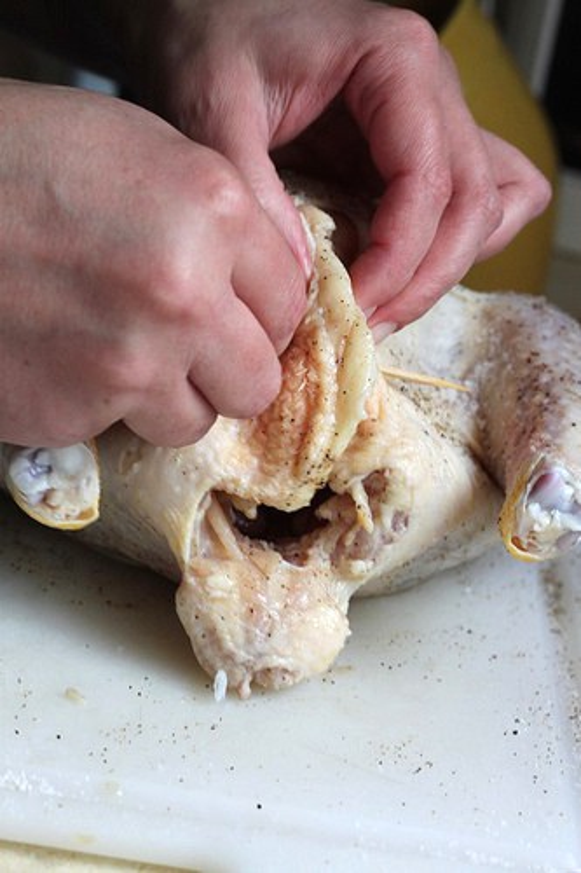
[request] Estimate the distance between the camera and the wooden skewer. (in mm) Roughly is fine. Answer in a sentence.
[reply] Measured from the camera, the wooden skewer is 577mm away.
